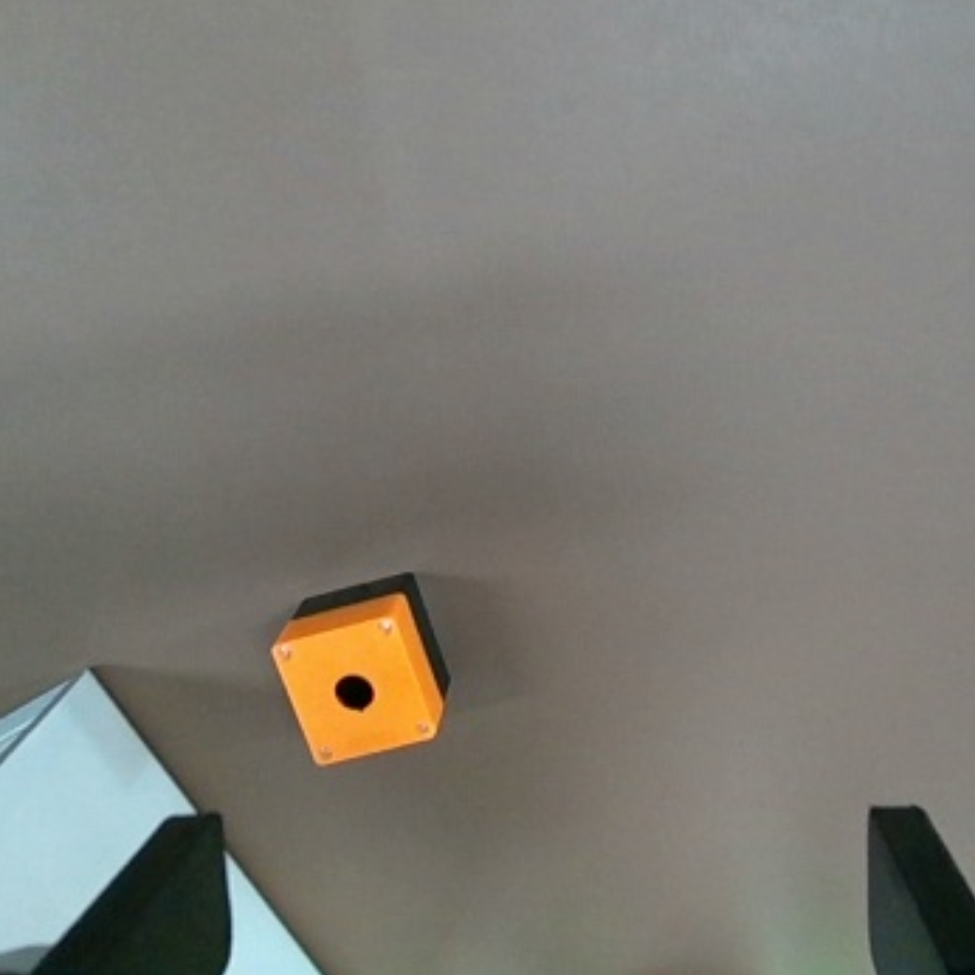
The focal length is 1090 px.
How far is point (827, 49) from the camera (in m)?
0.573
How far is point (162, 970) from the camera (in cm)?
12.7
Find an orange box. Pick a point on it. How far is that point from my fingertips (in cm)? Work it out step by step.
Where the fingertips would meet: at (548, 827), depth ≈ 16.4 cm
Orange box: at (362, 663), depth ≈ 59.5 cm
Forward = object depth − fingertip depth = 59.5 − 16.4 = 43.1 cm
Right of the fingertips ≈ -13.0 cm
Down from the fingertips ≈ 6.8 cm
Distance = √(forward² + right² + down²) = √(43.1² + (-13.0)² + 6.8²) = 45.5 cm
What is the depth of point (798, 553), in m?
0.648
